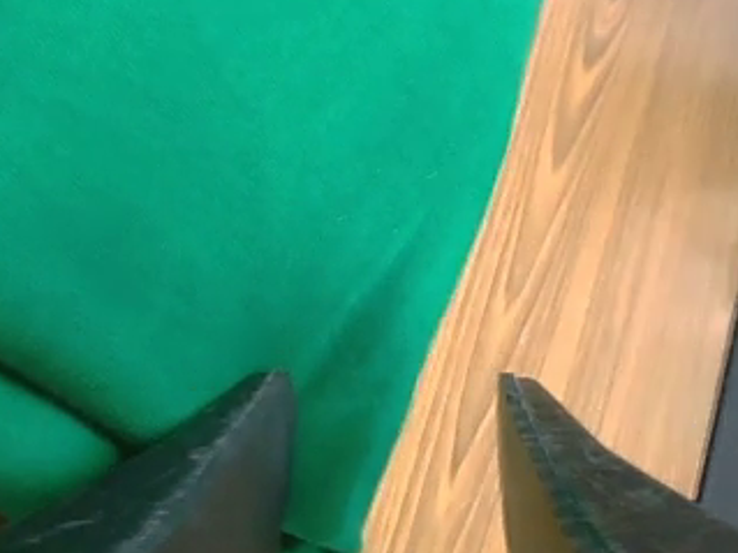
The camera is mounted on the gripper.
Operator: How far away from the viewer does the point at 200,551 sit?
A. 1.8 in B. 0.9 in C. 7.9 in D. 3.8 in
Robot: D
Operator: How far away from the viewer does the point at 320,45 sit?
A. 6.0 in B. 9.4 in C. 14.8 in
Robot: A
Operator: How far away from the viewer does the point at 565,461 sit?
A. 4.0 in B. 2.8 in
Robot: A
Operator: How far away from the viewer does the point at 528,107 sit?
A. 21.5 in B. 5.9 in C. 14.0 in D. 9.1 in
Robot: D
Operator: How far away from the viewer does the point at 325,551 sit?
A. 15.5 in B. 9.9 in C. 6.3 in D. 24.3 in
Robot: C
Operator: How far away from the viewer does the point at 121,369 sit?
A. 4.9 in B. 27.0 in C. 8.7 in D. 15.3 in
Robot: A
